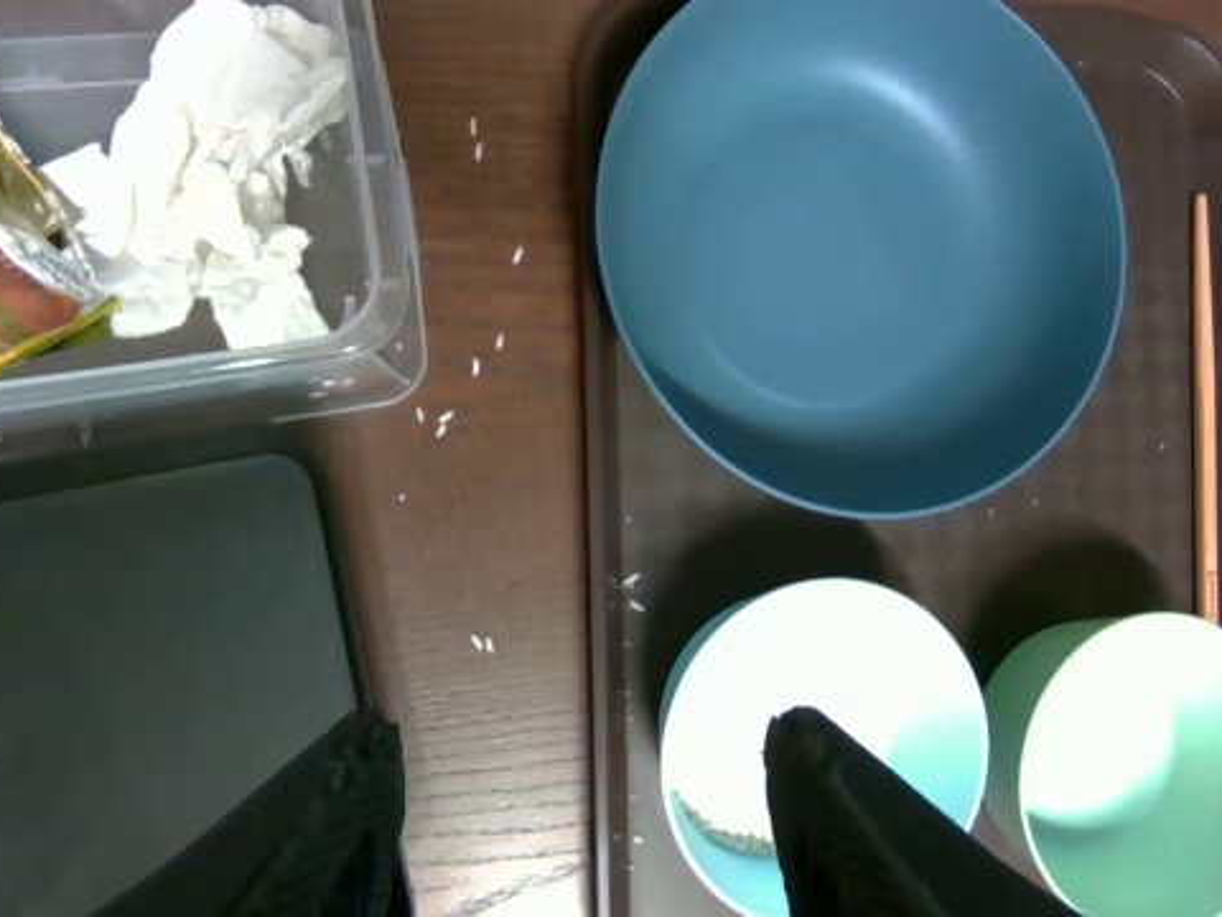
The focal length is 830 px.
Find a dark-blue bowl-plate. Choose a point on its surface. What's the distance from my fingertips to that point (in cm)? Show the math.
Where the fingertips would meet: pixel (570, 752), depth ~ 9.5 cm
Dark-blue bowl-plate: pixel (864, 233), depth ~ 33.5 cm
Forward = object depth - fingertip depth = 33.5 - 9.5 = 24.0 cm
Right of the fingertips ~ 11.7 cm
Down from the fingertips ~ -12.6 cm
Total distance = sqrt(forward**2 + right**2 + down**2) = sqrt(24.0**2 + 11.7**2 + (-12.6)**2) = 29.5 cm
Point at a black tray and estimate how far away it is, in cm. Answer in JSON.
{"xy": [1067, 548], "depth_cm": 35.0}
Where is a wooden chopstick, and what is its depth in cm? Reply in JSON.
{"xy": [1202, 215], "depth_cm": 36.4}
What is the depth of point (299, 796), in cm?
7.0
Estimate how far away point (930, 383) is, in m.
0.33
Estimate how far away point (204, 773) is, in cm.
28.7
